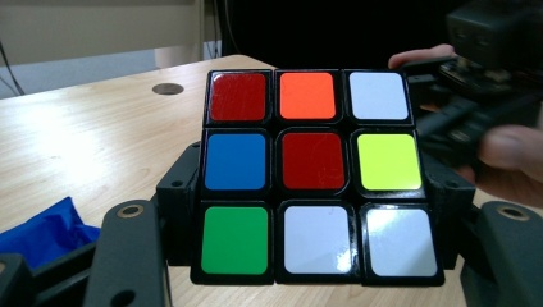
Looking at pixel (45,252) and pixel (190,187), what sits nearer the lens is pixel (190,187).
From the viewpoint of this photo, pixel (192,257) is 70 millimeters away.
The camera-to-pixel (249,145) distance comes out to 77 millimeters.
